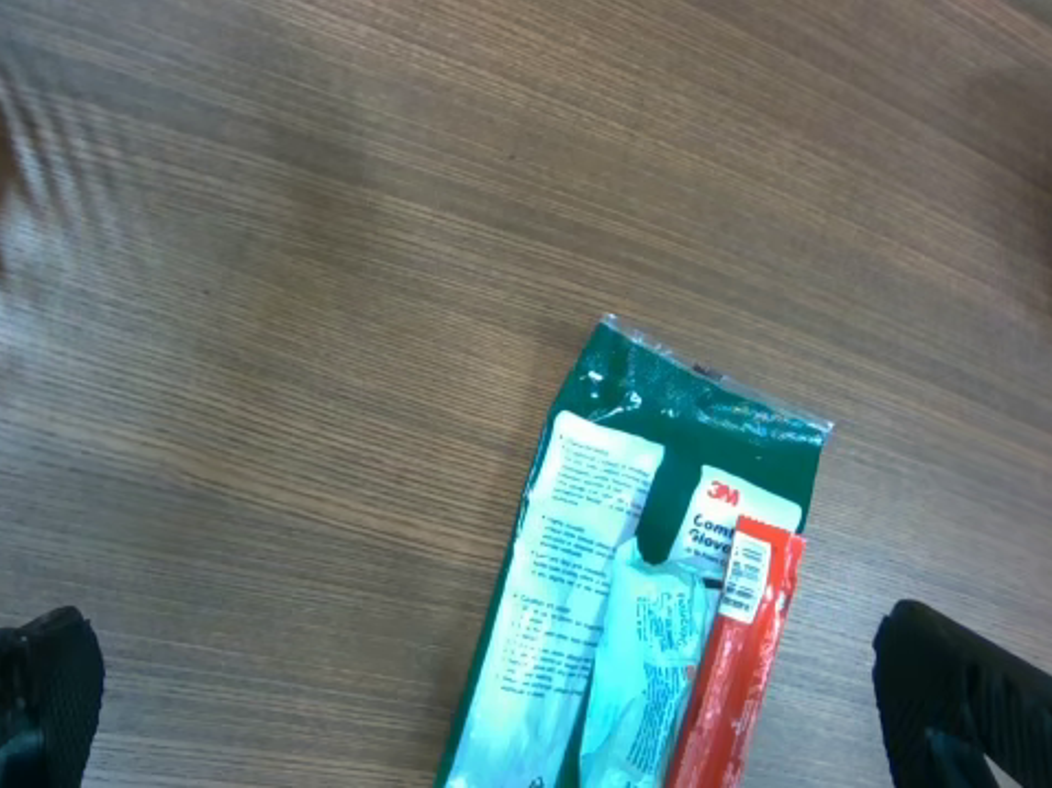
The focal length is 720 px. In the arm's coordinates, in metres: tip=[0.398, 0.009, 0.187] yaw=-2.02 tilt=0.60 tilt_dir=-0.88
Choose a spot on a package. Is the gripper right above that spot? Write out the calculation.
Package: at (657, 604)
Going straight down, the gripper lands at: (366, 515)
Offset right in the picture ≈ 0.114 m
Offset up in the picture ≈ -0.035 m
Picture right, in the arm's axes = (cos(yaw), sin(yaw)) = (cos(-2.02), sin(-2.02)) = (-0.434, -0.901)
Picture up, in the arm's axes = (-sin(yaw), cos(yaw)) = (0.901, -0.434)
Move = offset right × picture right + offset up × picture up = 0.114 × (-0.434, -0.901) + (-0.035) × (0.901, -0.434) = (-0.081, -0.088) m
Target = tip + move = (0.398, 0.009) + (-0.081, -0.088) = (0.317, -0.079) m
Length of the move = √((-0.081)² + (-0.088)²) = 0.120 m
Lined up (within 0.02 m)? 0.120 ≥ 0.02, so no
